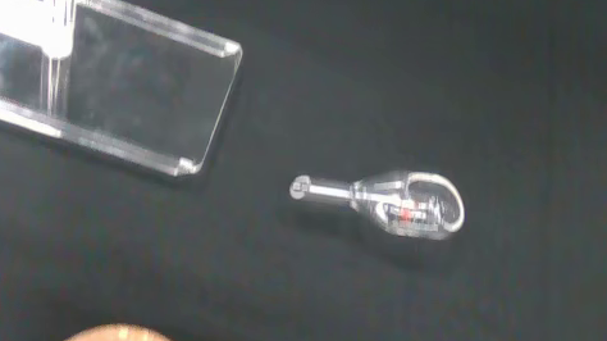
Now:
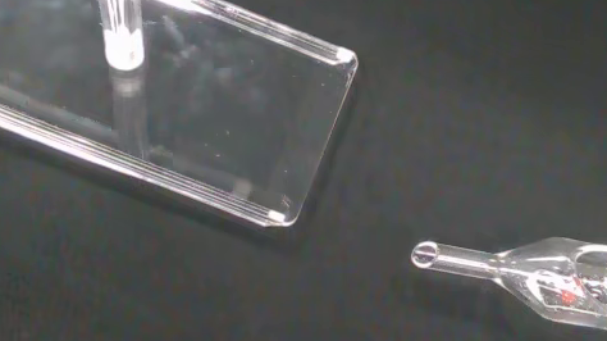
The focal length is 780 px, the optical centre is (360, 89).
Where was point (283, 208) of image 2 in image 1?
[190, 158]
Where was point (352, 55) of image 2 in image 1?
[237, 48]
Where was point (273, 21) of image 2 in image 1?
[175, 20]
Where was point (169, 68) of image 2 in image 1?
[92, 58]
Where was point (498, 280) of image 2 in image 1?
[354, 205]
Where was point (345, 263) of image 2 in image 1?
[239, 198]
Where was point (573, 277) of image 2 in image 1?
[407, 200]
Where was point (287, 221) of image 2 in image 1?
[194, 166]
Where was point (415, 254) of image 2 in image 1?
[293, 187]
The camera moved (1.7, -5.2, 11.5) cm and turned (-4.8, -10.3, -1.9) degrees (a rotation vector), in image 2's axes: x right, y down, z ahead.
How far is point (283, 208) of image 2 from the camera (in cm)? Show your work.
Same point in image 1: (190, 158)
Lens distortion: small
Corrected for the turn = (190, 158) rotated by (4.8, 10.3, 1.9) degrees = (332, 88)
Disparity in y = 88 - 208 = -120 px
Pixels from centre = 88 - 89 = -1 px
Depth = (focal length * move down - pixels from centre * move ahead) / disparity = (780 * (-5.2) - (-1) * 11.5) / (-120) = (-4056 - (-11.5)) / (-120) = -4044.5 / (-120) = 33.7 cm
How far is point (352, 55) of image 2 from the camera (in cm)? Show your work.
Same point in image 1: (237, 48)
Lens distortion: small
Corrected for the turn = (237, 48) rotated by (4.8, 10.3, 1.9) degrees = (380, -19)
Disparity in y = -19 - 55 = -74 px
Pixels from centre = -19 - 89 = -108 px
Depth = (focal length * move down - pixels from centre * move ahead) / disparity = (780 * (-5.2) - (-108) * 11.5) / (-74) = (-4056 - (-1242)) / (-74) = -2814 / (-74) = 38.0 cm
